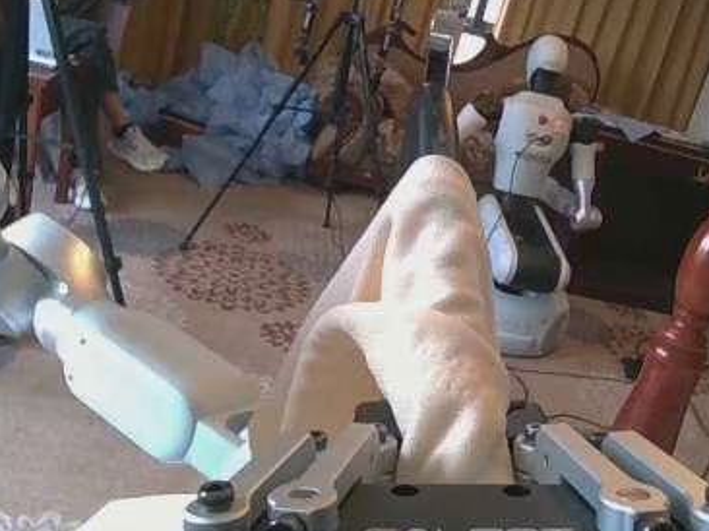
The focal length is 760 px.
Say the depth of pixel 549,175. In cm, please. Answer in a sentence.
The range from the camera to pixel 549,175 is 295.9 cm.
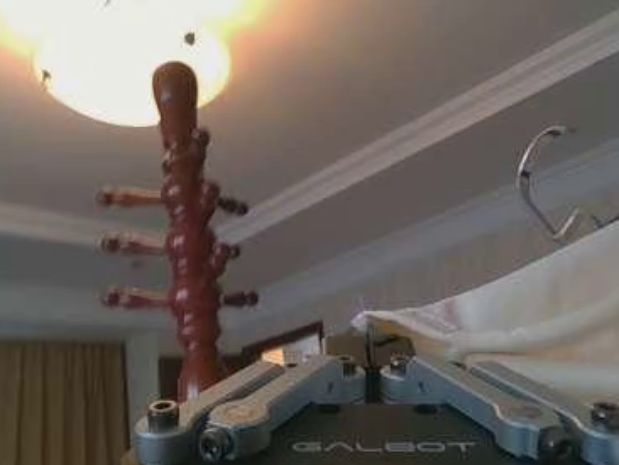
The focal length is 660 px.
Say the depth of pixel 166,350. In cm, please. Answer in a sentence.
The range from the camera to pixel 166,350 is 514.8 cm.
